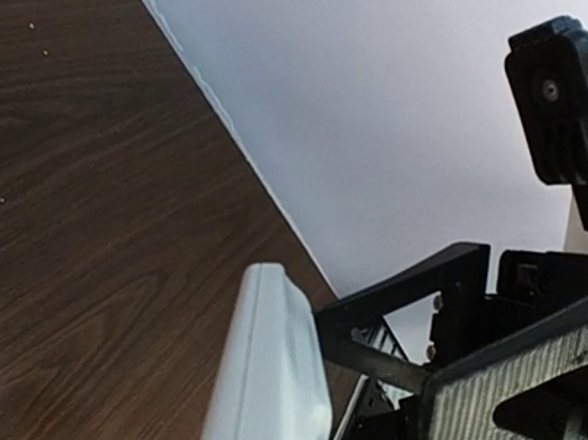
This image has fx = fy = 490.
**For this image, is point <333, 144> less than 0.3 m away from the camera? True or false?**
False

**Guess how far point <324, 64> is from the lens. No need to be exact.**
About 0.63 m

**From this vantage point, how far off is point <134, 13>? No need to be exact.**
About 0.59 m

**For point <410, 18> and point <504, 290>, which is farther from the camera?**
Point <410, 18>

